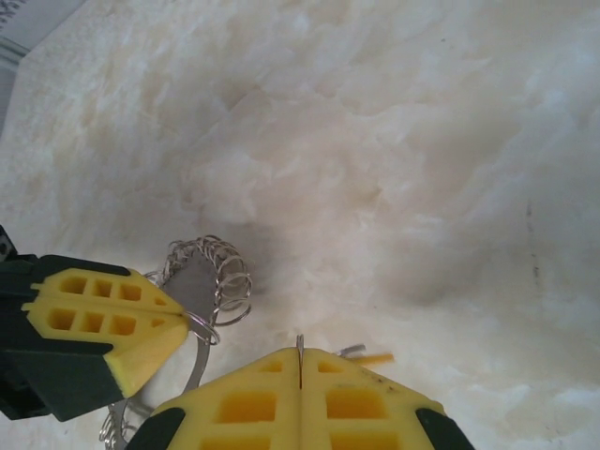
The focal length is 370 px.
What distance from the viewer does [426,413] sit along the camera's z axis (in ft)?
0.203

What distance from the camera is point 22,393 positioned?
0.526ft

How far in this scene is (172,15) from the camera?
1.188 feet

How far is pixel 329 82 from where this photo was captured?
0.734ft

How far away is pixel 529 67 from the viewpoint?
159 mm

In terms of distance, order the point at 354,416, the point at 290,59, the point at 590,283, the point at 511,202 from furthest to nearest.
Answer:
the point at 290,59
the point at 511,202
the point at 590,283
the point at 354,416

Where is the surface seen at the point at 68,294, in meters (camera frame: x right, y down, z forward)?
(-0.101, 0.029, 0.159)

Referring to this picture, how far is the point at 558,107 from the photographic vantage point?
0.149 metres

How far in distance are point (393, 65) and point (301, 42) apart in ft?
0.250

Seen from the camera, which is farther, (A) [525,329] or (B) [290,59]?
(B) [290,59]

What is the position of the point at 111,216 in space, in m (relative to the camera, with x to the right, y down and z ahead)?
(-0.181, -0.012, 0.350)

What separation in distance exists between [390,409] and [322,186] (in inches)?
6.21

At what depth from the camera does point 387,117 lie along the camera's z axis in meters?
0.195

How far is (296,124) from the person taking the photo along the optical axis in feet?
0.764

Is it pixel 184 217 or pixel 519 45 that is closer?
pixel 519 45

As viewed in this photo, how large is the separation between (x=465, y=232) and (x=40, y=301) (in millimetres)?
182

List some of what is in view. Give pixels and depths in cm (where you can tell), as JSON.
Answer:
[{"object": "keyring", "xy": [204, 277]}, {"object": "key", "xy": [373, 358], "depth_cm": 17.3}]

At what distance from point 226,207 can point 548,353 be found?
7.76 inches
